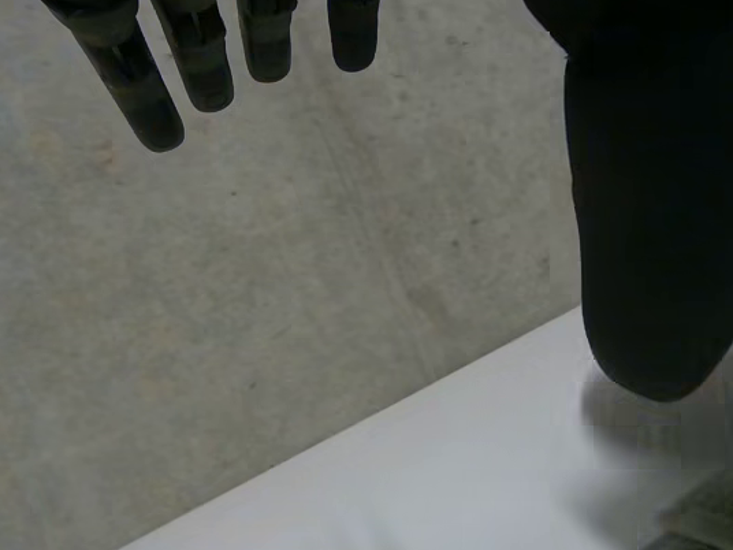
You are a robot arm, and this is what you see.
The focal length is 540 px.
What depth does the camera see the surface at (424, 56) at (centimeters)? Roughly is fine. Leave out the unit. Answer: 70
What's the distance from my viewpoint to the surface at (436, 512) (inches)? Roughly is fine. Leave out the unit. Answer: 18
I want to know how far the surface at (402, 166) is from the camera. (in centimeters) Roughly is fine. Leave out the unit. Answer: 69
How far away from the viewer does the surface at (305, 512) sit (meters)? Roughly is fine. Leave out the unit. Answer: 0.52
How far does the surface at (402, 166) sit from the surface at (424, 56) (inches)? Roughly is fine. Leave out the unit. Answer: 6
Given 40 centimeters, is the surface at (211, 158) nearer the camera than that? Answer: nope
